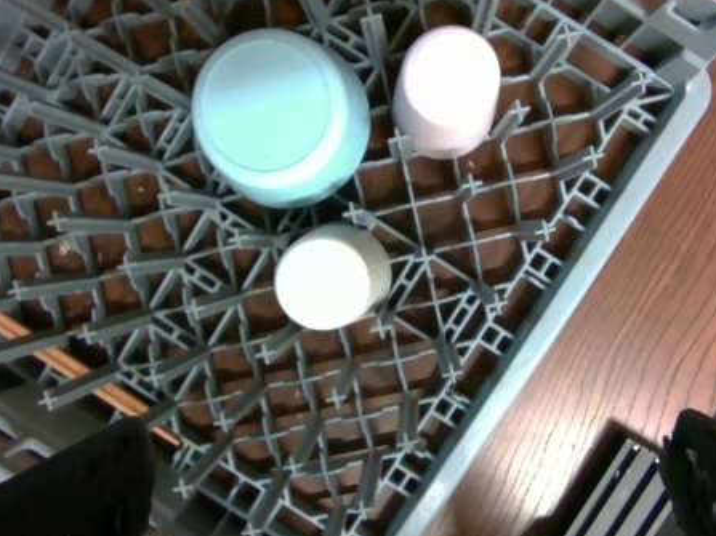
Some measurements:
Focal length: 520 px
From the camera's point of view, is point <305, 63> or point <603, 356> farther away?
point <603, 356>

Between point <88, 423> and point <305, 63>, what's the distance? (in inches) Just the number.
13.1

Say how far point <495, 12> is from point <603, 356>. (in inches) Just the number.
11.1

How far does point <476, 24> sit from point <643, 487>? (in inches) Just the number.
15.1

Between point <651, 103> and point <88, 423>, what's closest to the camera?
point <651, 103>

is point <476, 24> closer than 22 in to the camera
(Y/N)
Y.

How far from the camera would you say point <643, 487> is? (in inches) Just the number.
15.6

